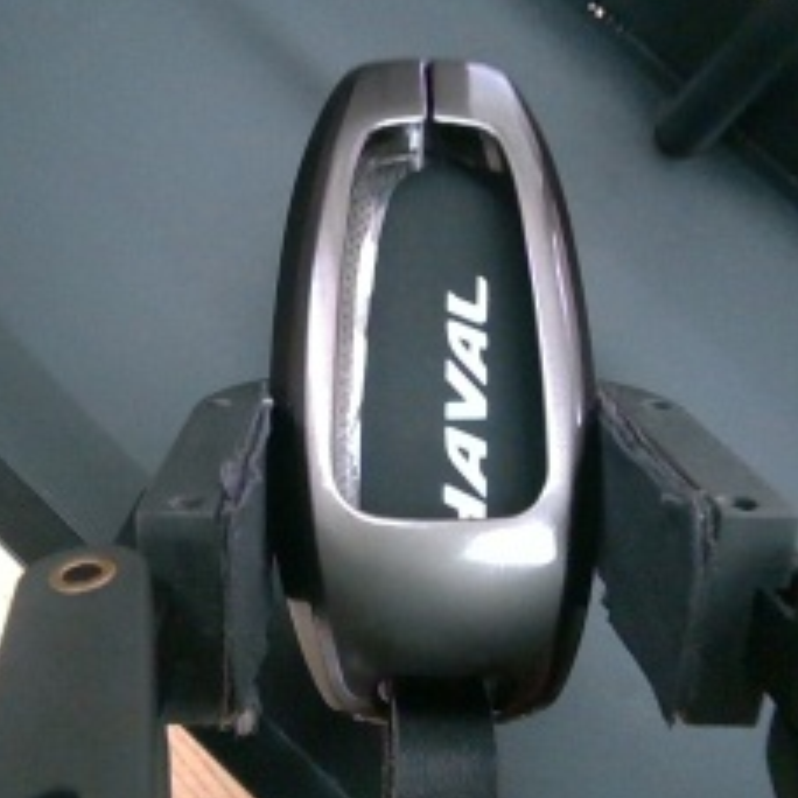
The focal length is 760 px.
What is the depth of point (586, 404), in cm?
9.1
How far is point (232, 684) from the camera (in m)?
0.074
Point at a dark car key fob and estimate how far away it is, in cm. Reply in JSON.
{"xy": [432, 386], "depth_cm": 8.9}
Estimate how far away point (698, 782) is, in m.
0.140
